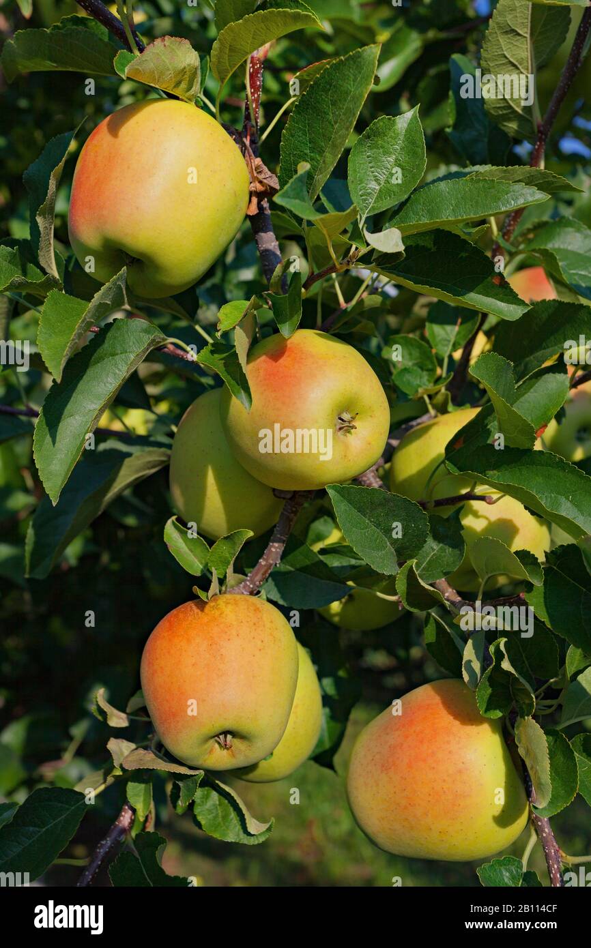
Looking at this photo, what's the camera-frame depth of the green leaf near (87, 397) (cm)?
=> ~50.1 cm.
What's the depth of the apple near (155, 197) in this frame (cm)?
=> ~50.2 cm.
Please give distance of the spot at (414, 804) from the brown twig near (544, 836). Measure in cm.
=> ~5.6 cm.
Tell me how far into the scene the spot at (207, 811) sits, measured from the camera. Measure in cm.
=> ~54.7 cm.
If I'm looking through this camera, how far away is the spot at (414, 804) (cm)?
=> ~53.5 cm.
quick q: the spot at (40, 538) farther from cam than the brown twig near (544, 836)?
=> Yes.
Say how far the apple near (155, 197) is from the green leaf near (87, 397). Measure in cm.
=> ~8.6 cm.
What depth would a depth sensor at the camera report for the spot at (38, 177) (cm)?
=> ~57.1 cm.
